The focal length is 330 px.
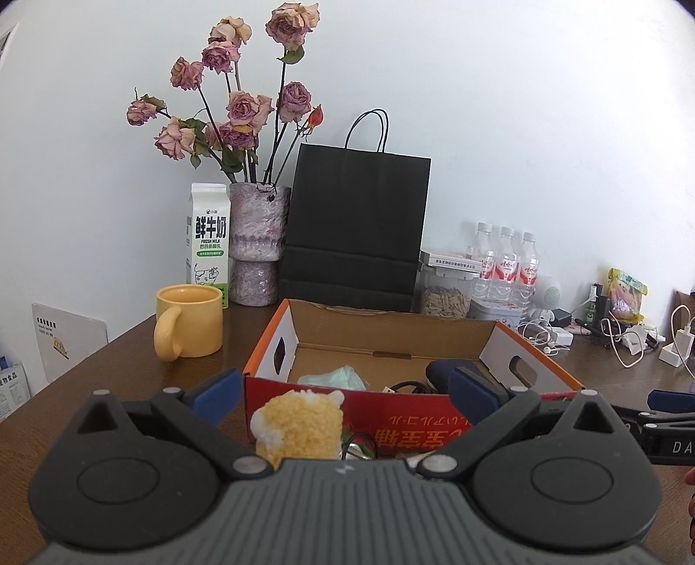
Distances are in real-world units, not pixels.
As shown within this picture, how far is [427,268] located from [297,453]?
49.0cm

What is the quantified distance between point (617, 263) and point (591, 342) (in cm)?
29.4

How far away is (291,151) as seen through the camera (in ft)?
2.11

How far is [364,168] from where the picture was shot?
22.70 inches

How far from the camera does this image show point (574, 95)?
60.7cm

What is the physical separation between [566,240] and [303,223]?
2.170ft

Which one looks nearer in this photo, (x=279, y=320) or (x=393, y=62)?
(x=279, y=320)

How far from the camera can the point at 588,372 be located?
455 mm

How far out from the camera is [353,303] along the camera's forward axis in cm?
62.2

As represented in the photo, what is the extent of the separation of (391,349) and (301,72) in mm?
627

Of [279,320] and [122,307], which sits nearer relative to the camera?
[279,320]

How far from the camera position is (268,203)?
576 mm

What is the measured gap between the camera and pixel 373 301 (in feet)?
2.03

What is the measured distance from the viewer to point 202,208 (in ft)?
1.71

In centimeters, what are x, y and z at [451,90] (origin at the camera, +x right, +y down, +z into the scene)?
(24.7, -46.8, 62.5)

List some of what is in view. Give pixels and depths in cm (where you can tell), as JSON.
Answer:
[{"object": "small yellow plush toy", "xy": [300, 428], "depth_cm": 16.7}, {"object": "yellow mug", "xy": [189, 320], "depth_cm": 37.0}, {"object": "milk carton", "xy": [207, 244], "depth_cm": 54.2}, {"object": "black cable", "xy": [406, 387]}, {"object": "open cardboard box", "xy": [391, 335], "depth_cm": 46.9}, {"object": "pale green cloth", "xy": [339, 376], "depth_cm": 27.8}]

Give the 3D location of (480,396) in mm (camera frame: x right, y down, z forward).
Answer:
(49, 38, 106)

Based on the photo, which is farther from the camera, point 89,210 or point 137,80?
point 89,210
